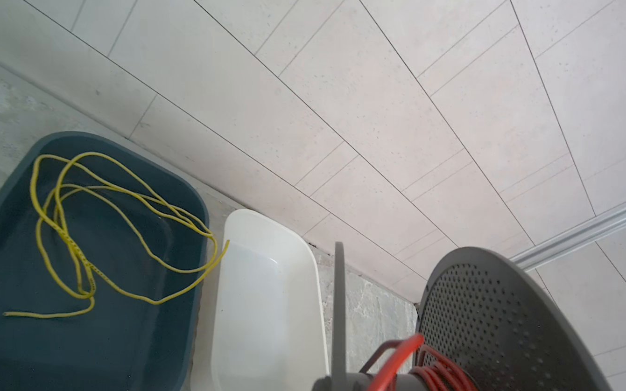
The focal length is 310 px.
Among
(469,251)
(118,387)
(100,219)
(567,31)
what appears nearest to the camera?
(469,251)

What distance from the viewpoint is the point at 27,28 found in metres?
0.377

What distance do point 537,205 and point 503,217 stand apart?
68mm

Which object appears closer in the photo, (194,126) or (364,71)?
(364,71)

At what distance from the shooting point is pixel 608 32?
40.1 cm

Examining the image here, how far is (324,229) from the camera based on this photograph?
0.637m

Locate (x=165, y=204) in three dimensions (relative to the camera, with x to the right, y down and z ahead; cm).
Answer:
(-16.5, 1.1, 36.5)

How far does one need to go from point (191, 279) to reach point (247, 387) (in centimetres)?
14.7

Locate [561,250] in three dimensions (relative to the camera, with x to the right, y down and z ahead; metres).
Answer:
(0.581, 0.122, 0.684)

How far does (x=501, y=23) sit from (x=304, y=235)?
1.497ft

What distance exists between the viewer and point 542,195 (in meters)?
0.605

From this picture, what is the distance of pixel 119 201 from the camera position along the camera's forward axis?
0.368 meters

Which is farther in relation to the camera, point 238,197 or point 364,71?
point 238,197

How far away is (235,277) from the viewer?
44.0 cm

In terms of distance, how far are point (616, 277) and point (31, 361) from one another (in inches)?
36.52

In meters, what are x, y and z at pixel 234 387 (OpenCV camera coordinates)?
(-0.090, 0.209, 0.359)

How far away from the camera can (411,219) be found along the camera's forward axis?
2.078 feet

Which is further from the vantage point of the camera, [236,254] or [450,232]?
[450,232]

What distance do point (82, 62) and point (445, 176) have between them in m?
0.551

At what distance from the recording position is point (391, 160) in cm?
53.1

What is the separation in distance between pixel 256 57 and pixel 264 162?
15.6 cm

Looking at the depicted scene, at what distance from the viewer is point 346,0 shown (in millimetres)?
372

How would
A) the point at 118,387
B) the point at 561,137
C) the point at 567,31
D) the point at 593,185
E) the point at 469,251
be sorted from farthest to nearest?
the point at 593,185
the point at 561,137
the point at 567,31
the point at 118,387
the point at 469,251
